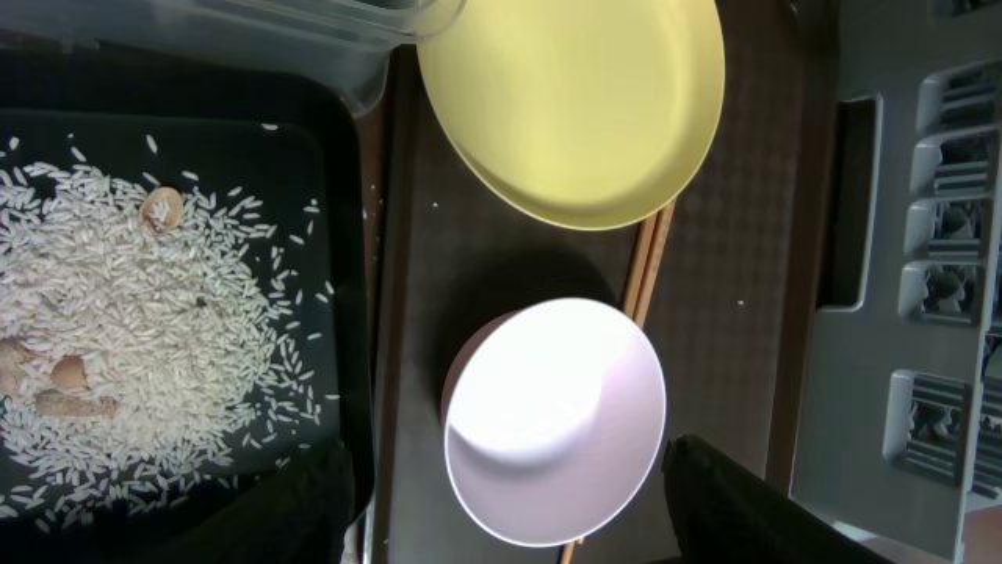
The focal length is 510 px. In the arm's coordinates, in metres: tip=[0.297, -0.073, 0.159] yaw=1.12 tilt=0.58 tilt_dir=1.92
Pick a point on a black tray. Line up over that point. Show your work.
Black tray: pixel (91, 96)
Going straight down, the gripper lands at: (366, 341)
Gap right in the image ≈ -0.100 m
Gap up in the image ≈ 0.096 m
Image right, in the arm's axes = (cos(yaw), sin(yaw)) = (cos(1.12), sin(1.12)) = (0.436, 0.900)
Image up, in the arm's axes = (-sin(yaw), cos(yaw)) = (-0.900, 0.436)
Move = gap right * image right + gap up * image up = -0.100 * (0.436, 0.900) + 0.096 * (-0.900, 0.436) = (-0.130, -0.048) m
Target = tip + move = (0.297, -0.073) + (-0.130, -0.048) = (0.167, -0.121) m
Distance to move = sqrt((-0.130)^2 + (-0.048)^2) = 0.139 m
Lined up already (within 0.02 m)? 0.139 >= 0.02, so no
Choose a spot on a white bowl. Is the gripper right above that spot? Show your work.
White bowl: pixel (555, 404)
Going straight down, the gripper lands at: (366, 341)
Gap right in the image ≈ 0.105 m
Gap up in the image ≈ -0.043 m
Image right, in the arm's axes = (cos(yaw), sin(yaw)) = (cos(1.12), sin(1.12)) = (0.436, 0.900)
Image up, in the arm's axes = (-sin(yaw), cos(yaw)) = (-0.900, 0.436)
Move = gap right * image right + gap up * image up = 0.105 * (0.436, 0.900) + (-0.043) * (-0.900, 0.436) = (0.084, 0.076) m
Target = tip + move = (0.297, -0.073) + (0.084, 0.076) = (0.381, 0.003) m
Distance to move = sqrt(0.084^2 + 0.076^2) = 0.113 m
Lined up (within 0.02 m)? 0.113 >= 0.02, so no
